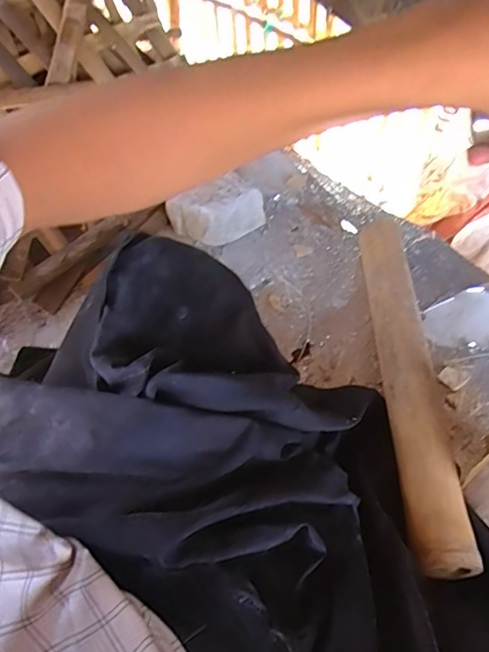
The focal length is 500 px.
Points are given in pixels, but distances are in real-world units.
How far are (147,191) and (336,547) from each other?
36.1cm

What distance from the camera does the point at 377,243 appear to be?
0.792 m

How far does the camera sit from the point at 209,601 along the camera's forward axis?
1.370 feet

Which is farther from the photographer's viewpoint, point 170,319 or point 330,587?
point 170,319

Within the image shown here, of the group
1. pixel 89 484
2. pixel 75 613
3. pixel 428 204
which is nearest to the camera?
pixel 75 613

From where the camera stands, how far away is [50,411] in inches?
19.75

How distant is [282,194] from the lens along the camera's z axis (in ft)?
3.077

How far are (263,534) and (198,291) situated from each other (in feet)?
0.948

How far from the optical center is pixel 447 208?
1.430 meters

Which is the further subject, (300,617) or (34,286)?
(34,286)

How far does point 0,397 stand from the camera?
54.9 centimetres

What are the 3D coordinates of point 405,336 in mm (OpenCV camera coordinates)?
(223, 14, 686)

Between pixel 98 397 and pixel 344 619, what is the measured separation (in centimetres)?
29.8

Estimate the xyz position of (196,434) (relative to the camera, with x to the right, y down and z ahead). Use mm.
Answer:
(-47, 106, 484)

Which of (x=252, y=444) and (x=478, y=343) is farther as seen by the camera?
(x=478, y=343)

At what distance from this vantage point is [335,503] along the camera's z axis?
0.498 metres

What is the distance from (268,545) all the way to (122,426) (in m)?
0.173

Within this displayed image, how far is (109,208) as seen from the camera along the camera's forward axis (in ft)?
1.062

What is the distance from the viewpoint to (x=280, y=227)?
0.895 m

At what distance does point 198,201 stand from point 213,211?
1.59 inches

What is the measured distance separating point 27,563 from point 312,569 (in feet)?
0.790

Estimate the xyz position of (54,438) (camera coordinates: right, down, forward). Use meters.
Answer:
(-0.186, 0.111, 0.487)

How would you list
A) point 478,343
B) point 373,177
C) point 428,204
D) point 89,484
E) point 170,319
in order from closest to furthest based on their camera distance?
1. point 89,484
2. point 170,319
3. point 478,343
4. point 428,204
5. point 373,177
